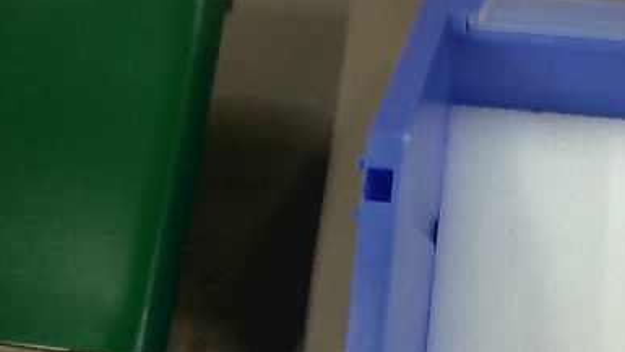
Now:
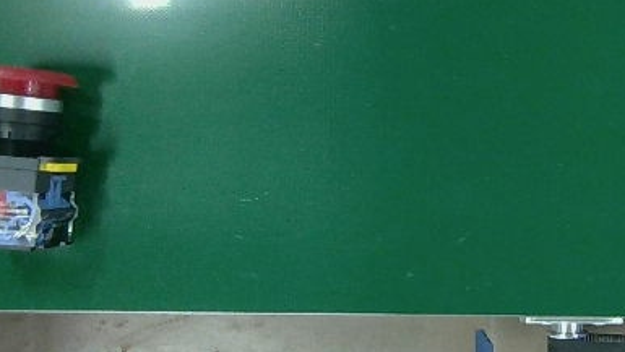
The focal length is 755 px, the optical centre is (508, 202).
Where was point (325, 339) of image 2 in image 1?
out of view
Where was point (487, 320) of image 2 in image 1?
out of view
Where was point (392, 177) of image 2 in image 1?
out of view
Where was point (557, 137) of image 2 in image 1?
out of view
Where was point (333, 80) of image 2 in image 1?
out of view
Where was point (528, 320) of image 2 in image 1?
out of view
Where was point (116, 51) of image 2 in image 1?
out of view
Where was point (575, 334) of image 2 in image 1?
out of view
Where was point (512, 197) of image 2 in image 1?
out of view
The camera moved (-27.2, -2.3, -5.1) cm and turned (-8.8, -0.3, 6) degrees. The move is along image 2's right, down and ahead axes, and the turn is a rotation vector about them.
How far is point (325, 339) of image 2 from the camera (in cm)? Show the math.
In image 1: out of view, so can't triangulate
Estimated depth ≈ 41.6 cm
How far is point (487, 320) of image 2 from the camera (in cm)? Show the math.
In image 1: out of view, so can't triangulate
Estimated depth ≈ 41.5 cm
